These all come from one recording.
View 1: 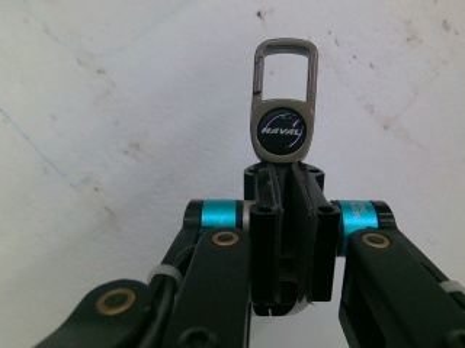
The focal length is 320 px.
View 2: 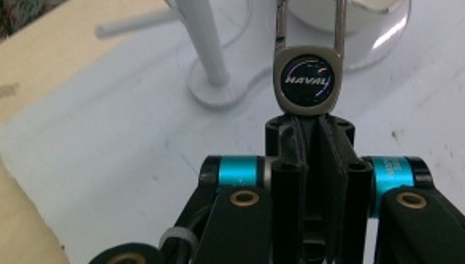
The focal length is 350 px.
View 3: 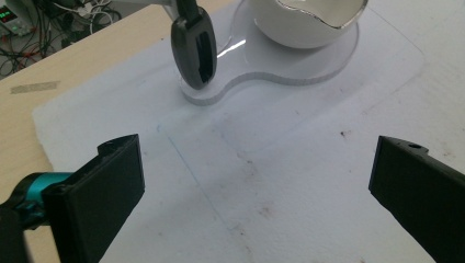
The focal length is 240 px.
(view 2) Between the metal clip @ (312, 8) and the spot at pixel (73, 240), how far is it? 291 millimeters.
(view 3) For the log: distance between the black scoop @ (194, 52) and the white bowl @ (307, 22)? 115 millimeters.
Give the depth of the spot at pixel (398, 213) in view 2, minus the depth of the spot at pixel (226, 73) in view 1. -146 millimeters.
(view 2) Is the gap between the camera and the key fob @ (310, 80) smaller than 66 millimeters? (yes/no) No.
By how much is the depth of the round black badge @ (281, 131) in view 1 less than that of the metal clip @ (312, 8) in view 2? 163 millimeters.
